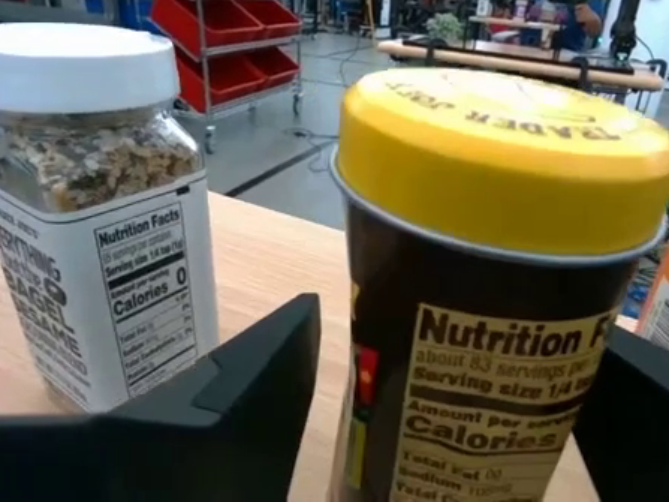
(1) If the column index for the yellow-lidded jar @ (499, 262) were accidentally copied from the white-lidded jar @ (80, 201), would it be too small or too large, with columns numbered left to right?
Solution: too small
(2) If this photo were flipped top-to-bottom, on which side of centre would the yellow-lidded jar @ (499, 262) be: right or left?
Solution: right
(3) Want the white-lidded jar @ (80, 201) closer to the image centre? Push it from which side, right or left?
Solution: left
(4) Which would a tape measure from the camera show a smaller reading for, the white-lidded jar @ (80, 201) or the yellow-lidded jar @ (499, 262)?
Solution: the yellow-lidded jar
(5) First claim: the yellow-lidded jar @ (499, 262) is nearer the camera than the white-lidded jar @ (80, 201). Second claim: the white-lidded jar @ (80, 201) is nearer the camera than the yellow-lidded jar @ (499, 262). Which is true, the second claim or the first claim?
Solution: the first claim
